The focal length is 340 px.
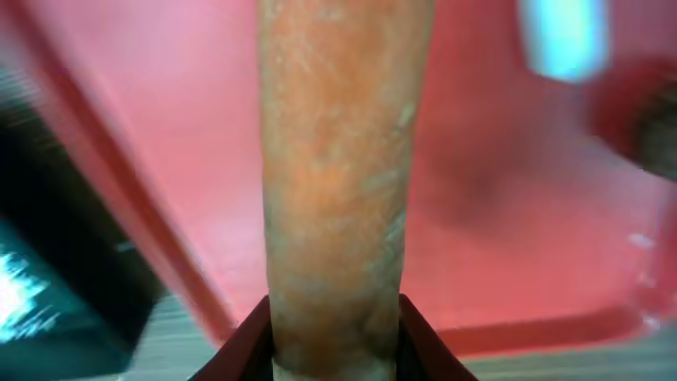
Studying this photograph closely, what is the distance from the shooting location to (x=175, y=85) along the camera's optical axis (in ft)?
0.53

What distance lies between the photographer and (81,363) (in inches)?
9.92

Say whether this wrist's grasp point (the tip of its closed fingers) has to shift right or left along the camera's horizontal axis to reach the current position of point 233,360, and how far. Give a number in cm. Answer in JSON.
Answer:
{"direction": "left", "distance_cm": 1.8}

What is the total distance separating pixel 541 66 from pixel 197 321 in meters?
0.25

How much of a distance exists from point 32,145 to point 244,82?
13.4 centimetres

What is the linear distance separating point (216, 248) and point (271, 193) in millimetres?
163

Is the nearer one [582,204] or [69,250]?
[582,204]

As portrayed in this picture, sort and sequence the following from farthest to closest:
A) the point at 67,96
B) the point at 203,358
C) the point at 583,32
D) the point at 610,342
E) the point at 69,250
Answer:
the point at 203,358
the point at 610,342
the point at 69,250
the point at 67,96
the point at 583,32

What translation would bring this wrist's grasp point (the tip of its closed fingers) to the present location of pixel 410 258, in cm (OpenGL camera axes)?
(4.4, -0.6, -11.0)

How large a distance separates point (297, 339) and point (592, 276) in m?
0.20

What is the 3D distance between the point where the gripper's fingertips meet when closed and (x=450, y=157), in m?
0.10

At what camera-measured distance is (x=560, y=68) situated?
13.9 centimetres

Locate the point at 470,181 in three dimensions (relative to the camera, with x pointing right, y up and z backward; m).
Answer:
(0.067, 0.005, -0.175)

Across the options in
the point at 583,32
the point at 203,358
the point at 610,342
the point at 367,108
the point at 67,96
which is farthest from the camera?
the point at 203,358

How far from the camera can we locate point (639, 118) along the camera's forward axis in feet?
0.46

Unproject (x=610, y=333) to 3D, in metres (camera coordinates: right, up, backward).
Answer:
(0.177, -0.093, -0.221)

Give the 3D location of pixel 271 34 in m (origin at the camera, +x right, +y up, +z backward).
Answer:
(-0.012, 0.028, -0.061)

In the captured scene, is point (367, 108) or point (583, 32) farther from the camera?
point (583, 32)

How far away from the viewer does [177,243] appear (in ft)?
0.70

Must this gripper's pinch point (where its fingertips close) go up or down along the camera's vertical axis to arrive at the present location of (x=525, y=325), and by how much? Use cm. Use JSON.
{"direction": "down", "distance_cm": 5.6}

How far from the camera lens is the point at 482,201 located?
7.10 inches

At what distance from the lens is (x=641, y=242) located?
0.607ft

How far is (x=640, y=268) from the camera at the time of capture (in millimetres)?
194

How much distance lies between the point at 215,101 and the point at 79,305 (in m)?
0.15

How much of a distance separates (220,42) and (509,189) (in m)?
0.16

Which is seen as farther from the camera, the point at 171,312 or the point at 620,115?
the point at 171,312

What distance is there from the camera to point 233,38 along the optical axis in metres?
0.15
